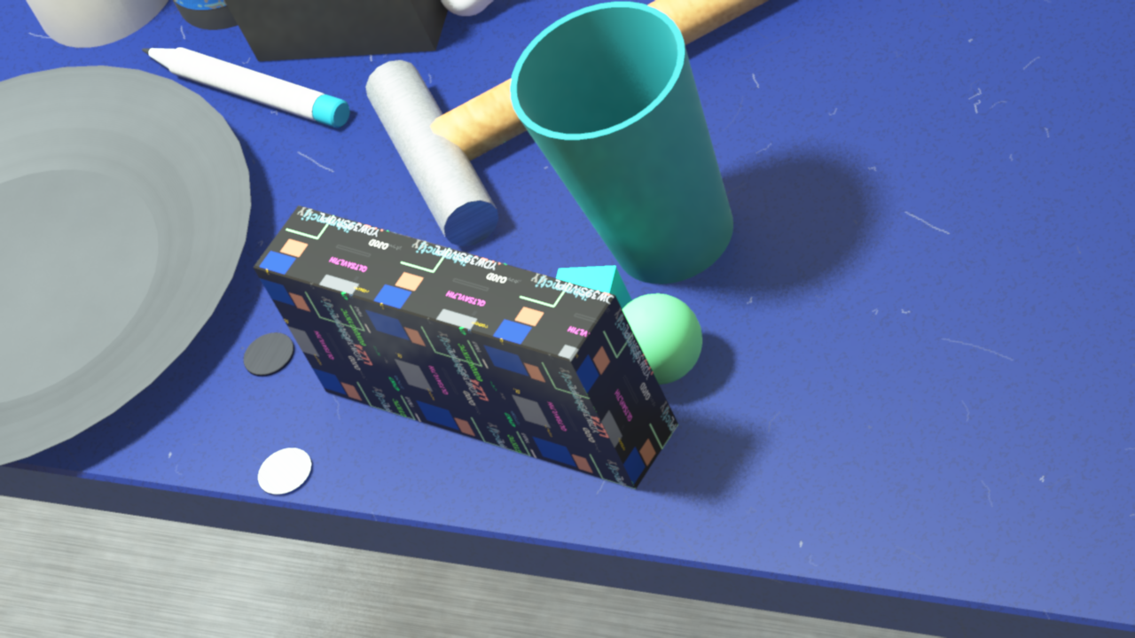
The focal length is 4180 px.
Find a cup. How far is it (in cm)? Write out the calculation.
Pixel: (640, 159)
Edges: (580, 10), (656, 284)
Span in the image = sqrt((656 - 580)^2 + (284 - 10)^2) = 284 px
Actual span ≈ 13.0 cm
Depth = focal length * actual span / span in the image = 4180 * 13.0 / 284 = 191.3 cm
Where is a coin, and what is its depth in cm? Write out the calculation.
Pixel: (269, 354)
Edges: (245, 366), (291, 343)
Span in the image = sqrt((291 - 245)^2 + (366 - 343)^2) = 51 px
Actual span ≈ 2.4 cm
Depth = focal length * actual span / span in the image = 4180 * 2.4 / 51 = 196.7 cm
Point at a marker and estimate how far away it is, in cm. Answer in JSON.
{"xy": [254, 85], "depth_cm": 202.5}
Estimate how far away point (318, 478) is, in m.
1.87
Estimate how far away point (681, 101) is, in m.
1.80
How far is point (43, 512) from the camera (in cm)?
290.5
